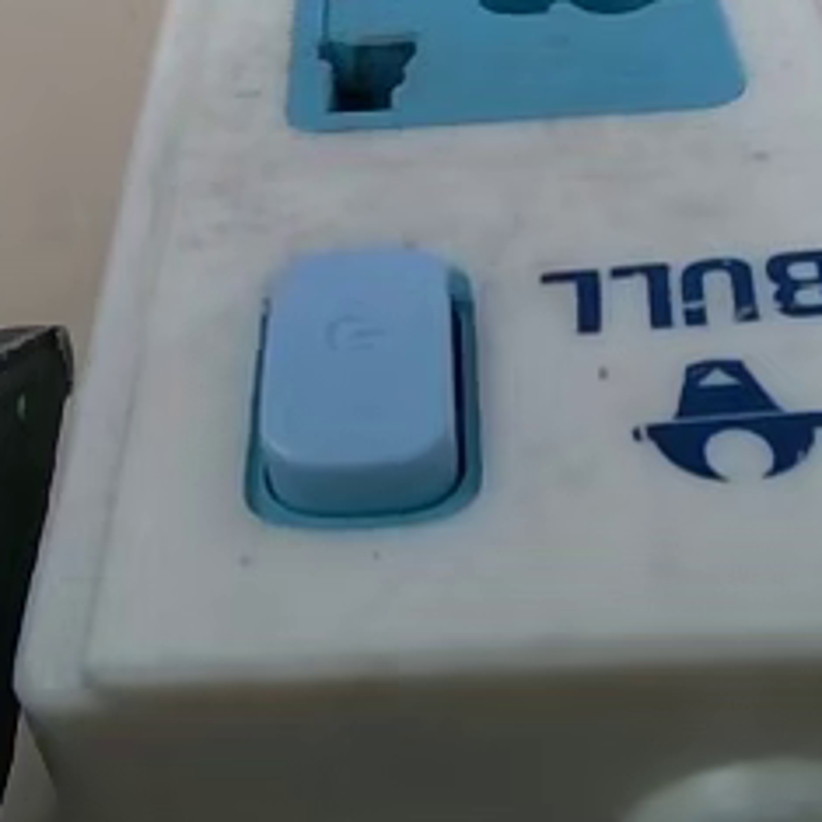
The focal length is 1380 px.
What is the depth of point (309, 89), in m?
0.098
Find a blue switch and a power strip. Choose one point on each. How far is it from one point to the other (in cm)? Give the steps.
Blue switch: at (365, 414), depth: about 7.2 cm
Power strip: at (564, 522), depth: about 7.0 cm
Gap in the image plane: about 1.1 cm
Depth gap = 7.2 - 7.0 = 0.2 cm
Distance = sqrt(gap in the image plane^2 + depth gap^2) = sqrt(1.1^2 + 0.2^2) = 1.1 cm
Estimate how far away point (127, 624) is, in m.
0.066
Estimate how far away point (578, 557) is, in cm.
6.9
